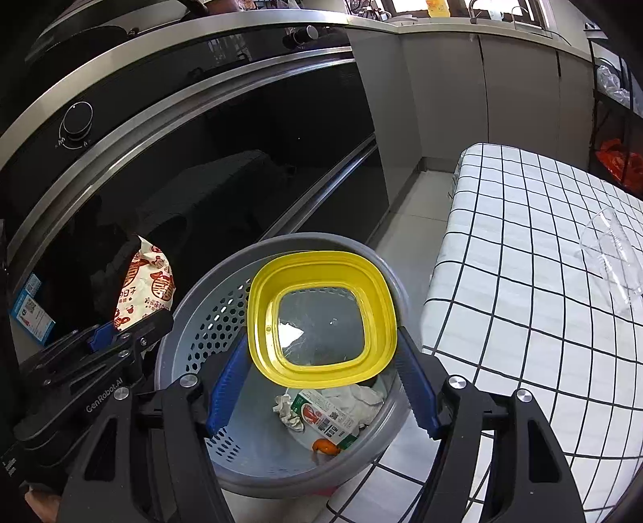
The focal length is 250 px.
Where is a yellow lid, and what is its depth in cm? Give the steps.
Position in the image: (324, 271)
Edges: (247, 324), (394, 314)
Size in the image = sqrt((394 - 247)^2 + (324 - 314)^2) = 147 px
True size ≈ 7.2 cm
Distance from the camera = focal length * true size / size in the image = 250 * 7.2 / 147 = 12.2 cm
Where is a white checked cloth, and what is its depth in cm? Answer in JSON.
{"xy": [517, 311], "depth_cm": 16.5}
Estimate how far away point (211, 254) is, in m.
0.37
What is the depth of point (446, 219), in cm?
88.5
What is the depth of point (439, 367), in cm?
8.1
